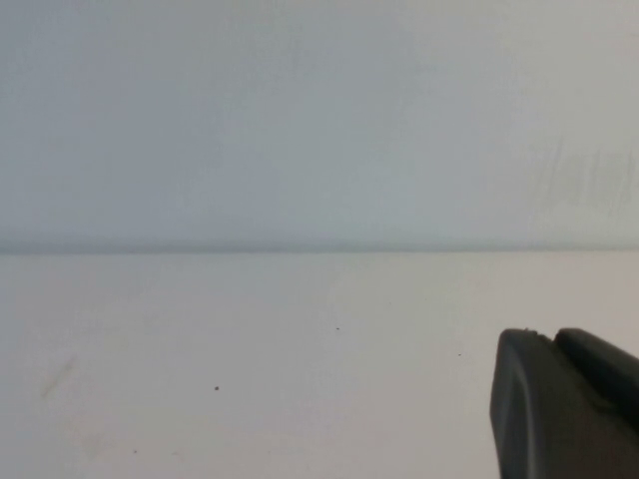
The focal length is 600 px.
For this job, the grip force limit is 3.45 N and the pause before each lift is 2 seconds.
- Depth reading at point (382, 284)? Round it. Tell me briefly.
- About 71 cm.
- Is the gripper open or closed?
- The gripper looks closed, with its two dark fingers together.
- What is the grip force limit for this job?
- 3.45 N
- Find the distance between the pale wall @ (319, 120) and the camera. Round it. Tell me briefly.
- The depth is 73 cm.
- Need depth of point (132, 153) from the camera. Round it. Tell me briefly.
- It's about 75 cm away.
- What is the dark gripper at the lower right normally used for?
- It is used for grasping and holding things.
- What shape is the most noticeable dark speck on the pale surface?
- A roundish dot
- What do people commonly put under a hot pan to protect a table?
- A trivet or heat mat
